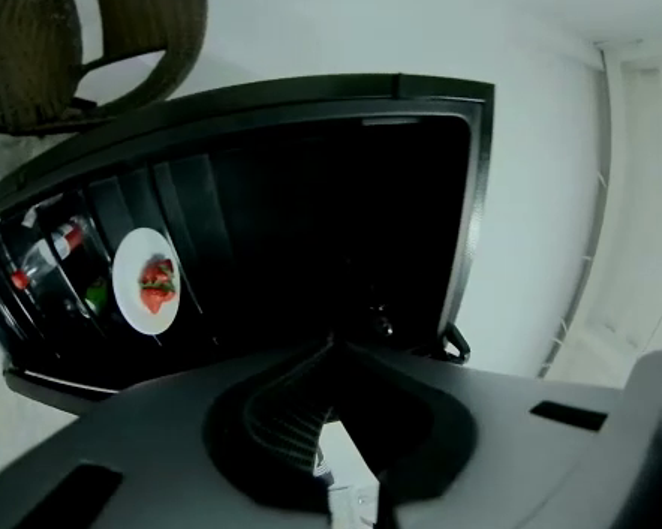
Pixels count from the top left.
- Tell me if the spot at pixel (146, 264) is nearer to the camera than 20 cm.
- no
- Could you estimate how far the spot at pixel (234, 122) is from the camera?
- 13.4 cm
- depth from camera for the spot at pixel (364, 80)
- 13.2 cm
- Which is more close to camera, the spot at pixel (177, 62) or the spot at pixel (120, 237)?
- the spot at pixel (177, 62)
